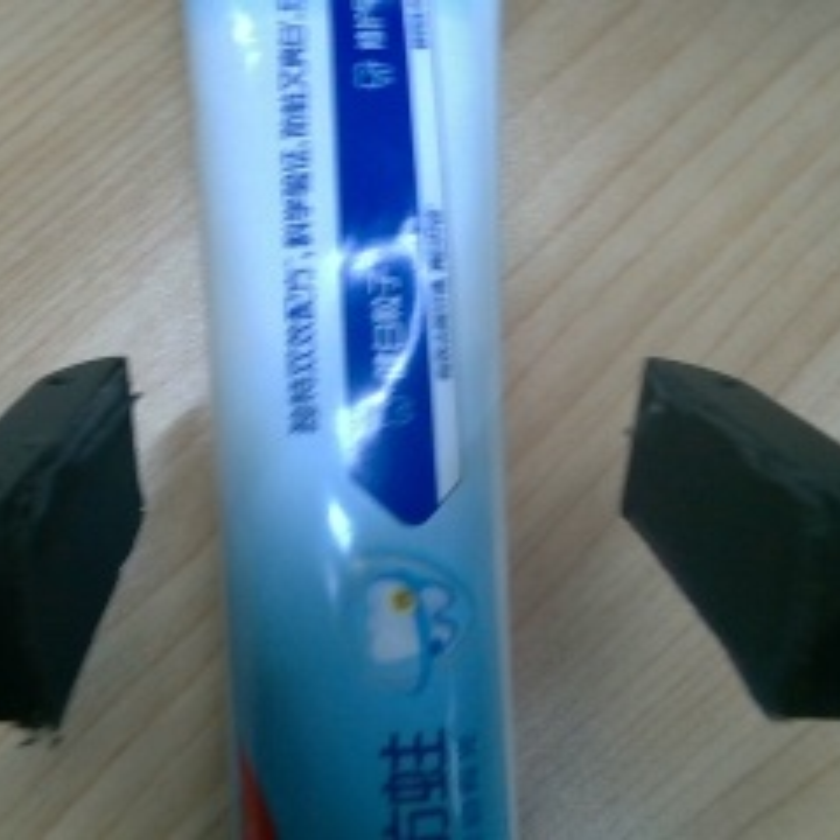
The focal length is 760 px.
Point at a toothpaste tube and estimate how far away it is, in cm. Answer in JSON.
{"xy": [344, 85], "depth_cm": 10.2}
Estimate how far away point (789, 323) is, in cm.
12.8
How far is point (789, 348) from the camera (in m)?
0.128
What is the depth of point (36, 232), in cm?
12.5
